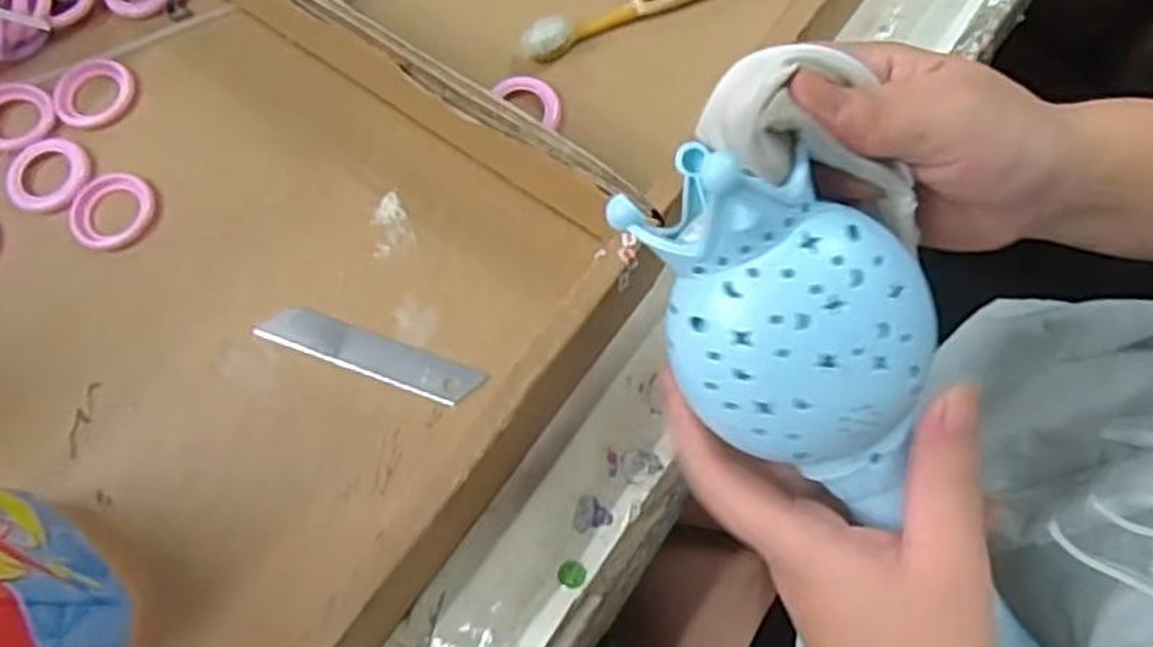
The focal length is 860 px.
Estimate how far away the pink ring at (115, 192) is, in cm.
39.7
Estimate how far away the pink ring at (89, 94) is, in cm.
41.8
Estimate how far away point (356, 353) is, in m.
0.367
